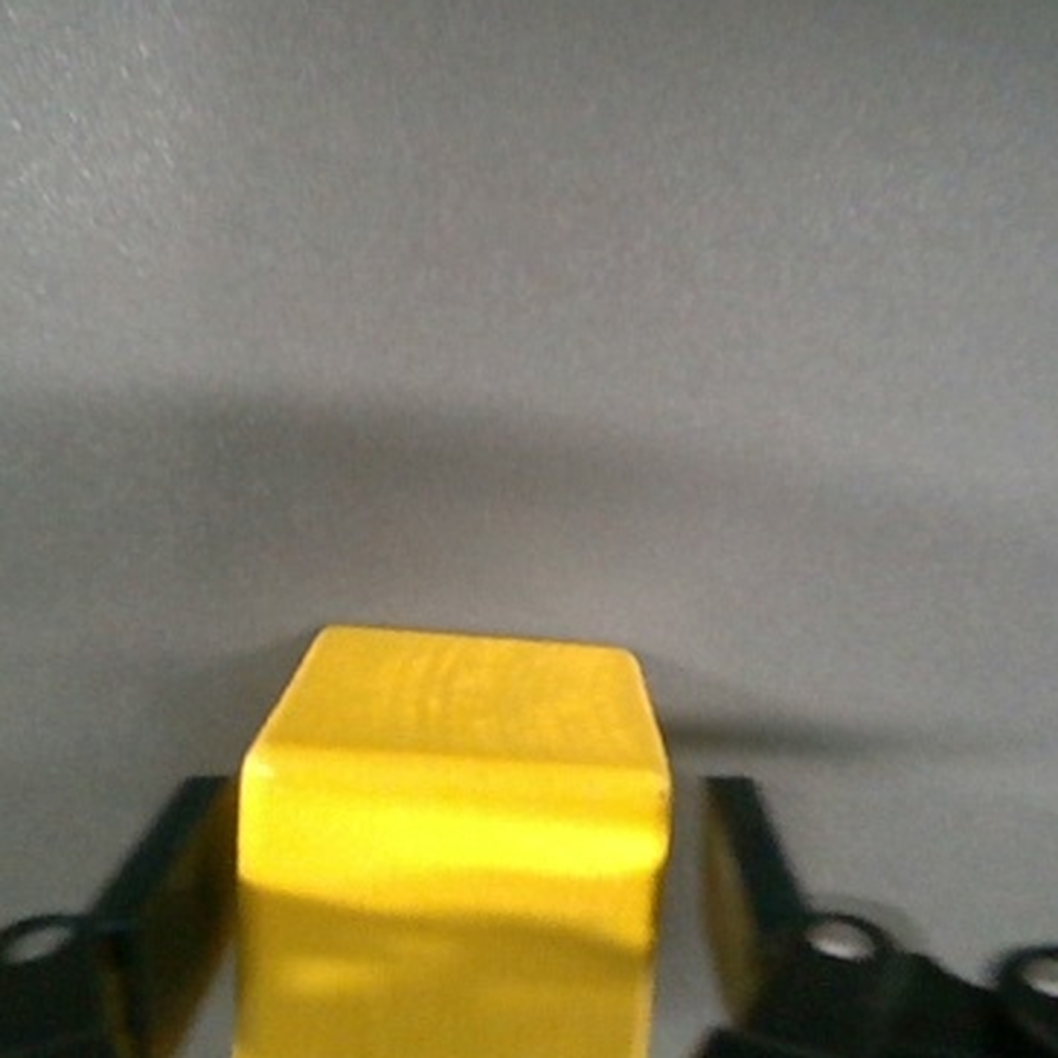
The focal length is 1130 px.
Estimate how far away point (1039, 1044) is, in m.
0.10
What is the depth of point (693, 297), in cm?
16.8
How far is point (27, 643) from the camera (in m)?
0.17
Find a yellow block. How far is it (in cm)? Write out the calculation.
Position in the image: (449, 794)
Endpoints: (238, 880), (657, 891)
Span in the image = sqrt((657 - 238)^2 + (891 - 880)^2) = 419 px
Physical span ≈ 4.7 cm
Distance from the camera = focal length * physical span / span in the image = 1130 * 4.7 / 419 = 12.7 cm
